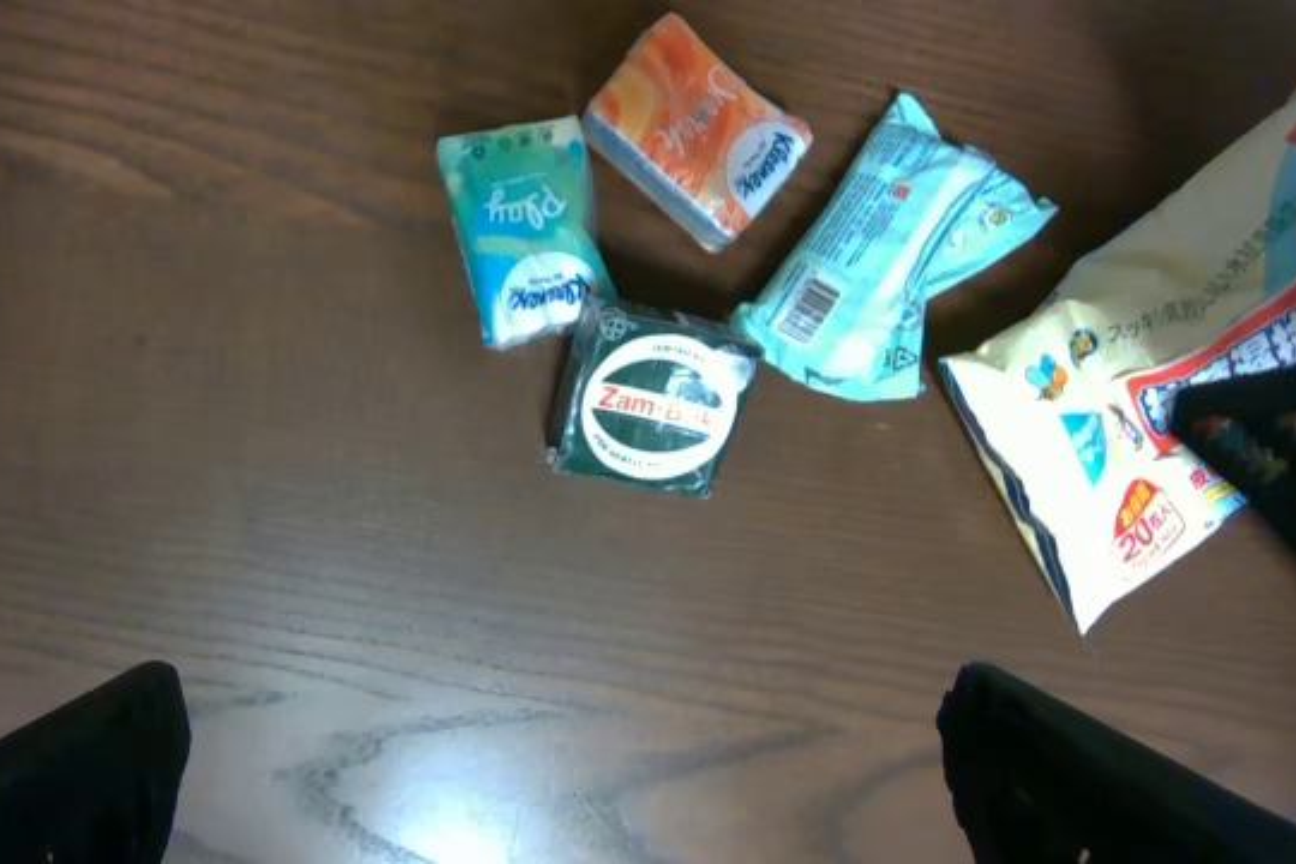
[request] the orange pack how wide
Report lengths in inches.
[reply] 2.9
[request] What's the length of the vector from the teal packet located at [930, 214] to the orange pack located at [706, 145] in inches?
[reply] 3.5
